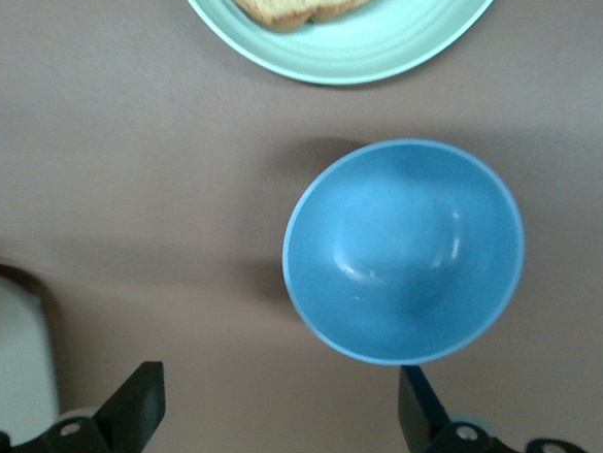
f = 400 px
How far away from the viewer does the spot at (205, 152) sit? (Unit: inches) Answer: 10.4 inches
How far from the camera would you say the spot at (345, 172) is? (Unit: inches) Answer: 9.1 inches
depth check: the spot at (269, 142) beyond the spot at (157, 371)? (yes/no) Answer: Yes
